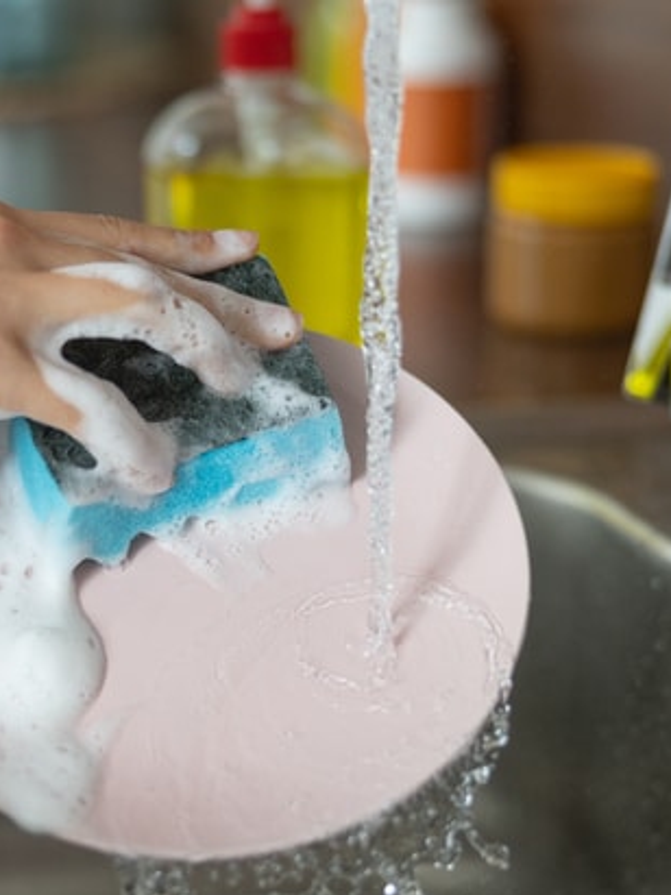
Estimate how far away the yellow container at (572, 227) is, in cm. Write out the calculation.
Endpoints: (572, 142), (572, 337)
True size ≈ 11.6 cm
Apparent size = 337 − 142 = 195 px
Focal length ≈ 1950 px
Depth = focal length × true size ÷ apparent size = 1950 × 11.6 ÷ 195 = 116.0 cm
